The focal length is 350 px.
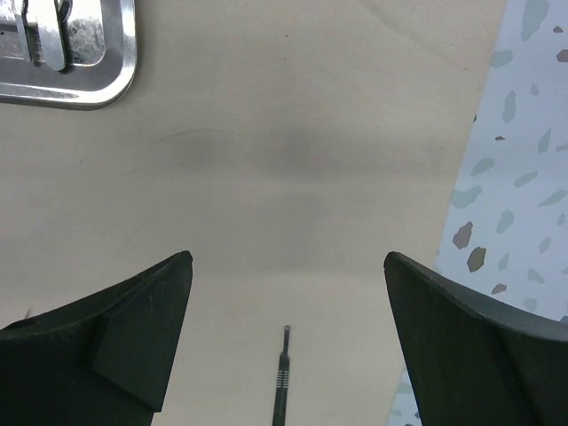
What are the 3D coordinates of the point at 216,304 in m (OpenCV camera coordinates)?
(-0.055, 0.064, 0.259)

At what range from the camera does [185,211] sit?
227 millimetres

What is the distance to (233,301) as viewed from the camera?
0.258 metres

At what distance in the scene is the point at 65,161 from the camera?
21.2 centimetres

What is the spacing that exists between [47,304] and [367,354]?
0.822ft

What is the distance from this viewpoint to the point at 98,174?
216 millimetres

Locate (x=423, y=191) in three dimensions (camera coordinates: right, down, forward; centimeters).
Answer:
(8.4, -1.7, 22.1)

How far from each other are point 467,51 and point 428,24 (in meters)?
0.026

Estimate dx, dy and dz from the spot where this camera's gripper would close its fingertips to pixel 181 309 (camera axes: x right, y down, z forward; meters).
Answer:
(-0.041, 0.017, -0.015)

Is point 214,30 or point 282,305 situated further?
point 282,305

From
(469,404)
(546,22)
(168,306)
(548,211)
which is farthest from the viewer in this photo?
(548,211)

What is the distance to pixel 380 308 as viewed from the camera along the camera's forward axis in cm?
26.1

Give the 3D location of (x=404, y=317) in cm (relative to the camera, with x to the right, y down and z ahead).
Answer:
(4.1, 3.5, 12.5)

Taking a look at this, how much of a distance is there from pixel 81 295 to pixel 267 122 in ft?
0.618

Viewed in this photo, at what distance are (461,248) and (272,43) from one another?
18.1cm

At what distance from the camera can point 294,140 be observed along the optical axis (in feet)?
0.681

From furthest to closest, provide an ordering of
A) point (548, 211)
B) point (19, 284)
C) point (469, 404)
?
point (19, 284), point (548, 211), point (469, 404)

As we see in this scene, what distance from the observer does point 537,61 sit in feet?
0.625

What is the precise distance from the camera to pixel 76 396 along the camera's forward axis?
0.070m

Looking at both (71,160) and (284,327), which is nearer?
(71,160)

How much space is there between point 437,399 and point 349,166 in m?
0.144

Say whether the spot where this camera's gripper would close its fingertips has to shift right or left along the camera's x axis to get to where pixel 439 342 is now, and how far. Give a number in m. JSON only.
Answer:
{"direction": "right", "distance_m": 0.042}

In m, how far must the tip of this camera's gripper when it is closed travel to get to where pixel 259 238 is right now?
0.088

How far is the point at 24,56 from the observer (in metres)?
0.186

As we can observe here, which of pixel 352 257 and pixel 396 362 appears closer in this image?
pixel 352 257

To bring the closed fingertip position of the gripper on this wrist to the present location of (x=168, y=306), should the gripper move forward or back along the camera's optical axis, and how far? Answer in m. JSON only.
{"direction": "back", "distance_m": 0.030}

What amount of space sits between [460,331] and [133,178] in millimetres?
200
